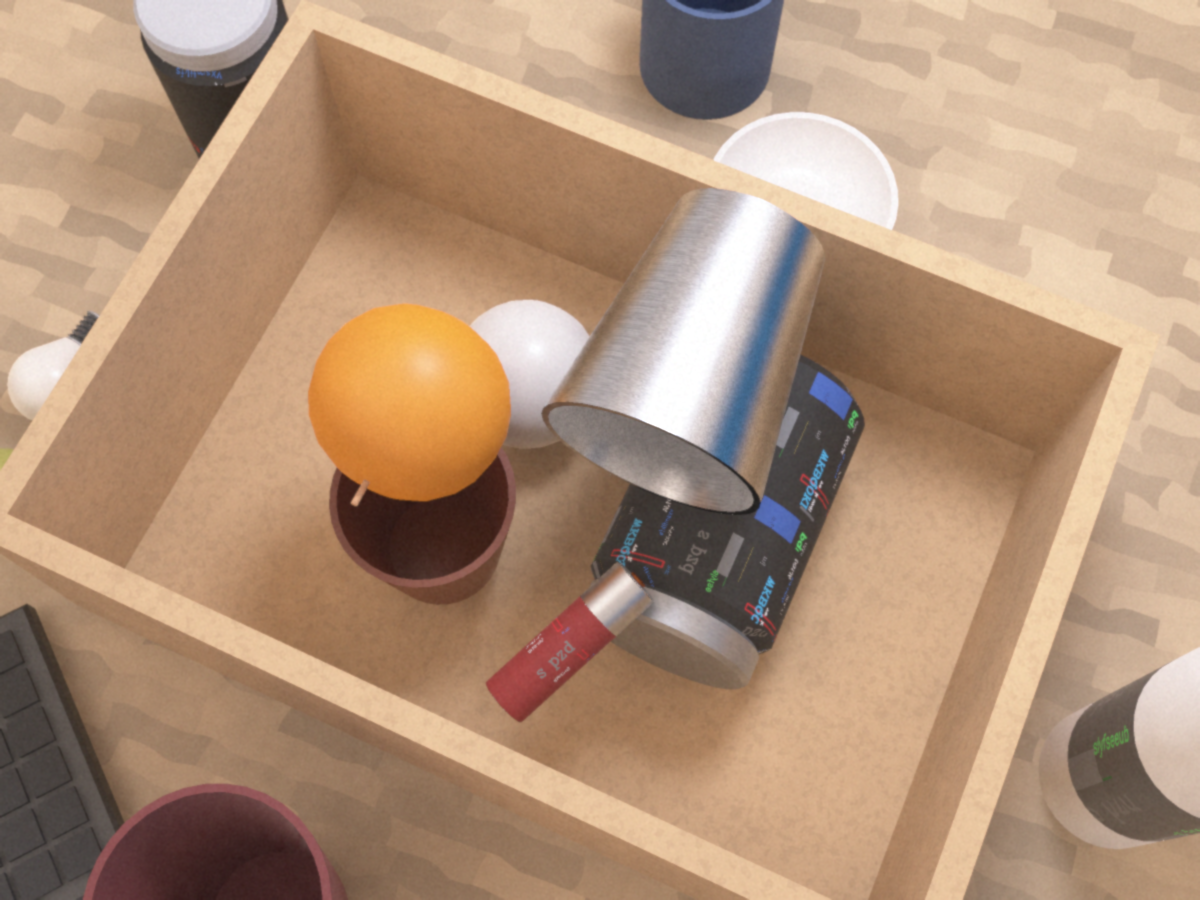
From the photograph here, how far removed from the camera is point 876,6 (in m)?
0.740

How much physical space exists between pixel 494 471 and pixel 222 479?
0.472 ft

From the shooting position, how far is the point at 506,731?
0.606 meters

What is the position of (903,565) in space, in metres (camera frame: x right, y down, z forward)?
(0.138, 0.052, 0.632)

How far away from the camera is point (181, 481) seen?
25.43 inches

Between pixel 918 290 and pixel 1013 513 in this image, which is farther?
pixel 1013 513

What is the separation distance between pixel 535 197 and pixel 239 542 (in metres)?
0.208

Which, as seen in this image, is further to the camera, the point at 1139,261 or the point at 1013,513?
the point at 1139,261

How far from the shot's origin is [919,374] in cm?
63.2

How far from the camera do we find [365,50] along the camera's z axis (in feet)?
1.932

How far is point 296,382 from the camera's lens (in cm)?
66.3

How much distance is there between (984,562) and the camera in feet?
2.075

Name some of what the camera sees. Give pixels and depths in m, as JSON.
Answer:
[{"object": "cup", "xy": [696, 355], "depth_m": 0.489}]

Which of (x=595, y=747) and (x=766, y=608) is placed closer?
(x=766, y=608)

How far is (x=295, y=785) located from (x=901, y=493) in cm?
30.1

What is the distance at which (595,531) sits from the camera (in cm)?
63.8

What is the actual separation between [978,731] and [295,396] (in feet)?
1.136

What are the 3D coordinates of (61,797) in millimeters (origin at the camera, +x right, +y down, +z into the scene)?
(-225, 145, 583)
